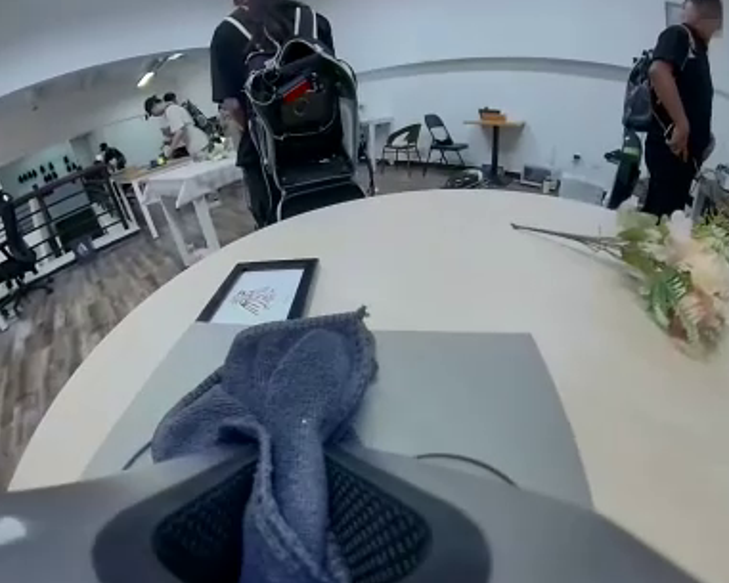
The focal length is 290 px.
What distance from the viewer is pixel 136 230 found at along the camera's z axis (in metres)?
2.805

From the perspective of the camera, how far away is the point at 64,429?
155 mm

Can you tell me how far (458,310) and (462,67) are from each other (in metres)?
4.437

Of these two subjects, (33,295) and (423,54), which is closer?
(33,295)

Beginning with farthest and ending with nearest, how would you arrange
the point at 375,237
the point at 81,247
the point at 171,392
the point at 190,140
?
1. the point at 190,140
2. the point at 81,247
3. the point at 375,237
4. the point at 171,392

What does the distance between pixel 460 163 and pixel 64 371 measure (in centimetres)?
485.5

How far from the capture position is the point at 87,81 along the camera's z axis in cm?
331.6

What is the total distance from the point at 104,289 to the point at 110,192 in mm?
1835

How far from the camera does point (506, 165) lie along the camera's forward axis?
368.8cm

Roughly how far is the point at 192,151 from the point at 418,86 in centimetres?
326.8

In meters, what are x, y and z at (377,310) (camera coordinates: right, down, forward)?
(0.014, 0.020, 0.299)

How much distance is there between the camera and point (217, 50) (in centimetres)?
69.3

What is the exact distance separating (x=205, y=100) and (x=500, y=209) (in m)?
6.529

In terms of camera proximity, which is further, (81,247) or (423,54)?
(423,54)

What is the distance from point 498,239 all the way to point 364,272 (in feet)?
0.714

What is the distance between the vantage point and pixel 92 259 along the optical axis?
2342 mm

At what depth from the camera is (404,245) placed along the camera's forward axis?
16.61 inches

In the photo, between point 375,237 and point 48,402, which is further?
point 48,402

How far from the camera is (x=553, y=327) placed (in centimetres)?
26.8

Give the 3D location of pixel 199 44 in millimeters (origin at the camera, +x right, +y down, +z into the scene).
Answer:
(-1991, -3387, 2747)

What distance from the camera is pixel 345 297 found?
12.59 inches

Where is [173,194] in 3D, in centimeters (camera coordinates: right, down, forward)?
(-107.6, -58.4, 137.4)

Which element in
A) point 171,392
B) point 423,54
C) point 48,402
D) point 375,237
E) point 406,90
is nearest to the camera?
point 171,392
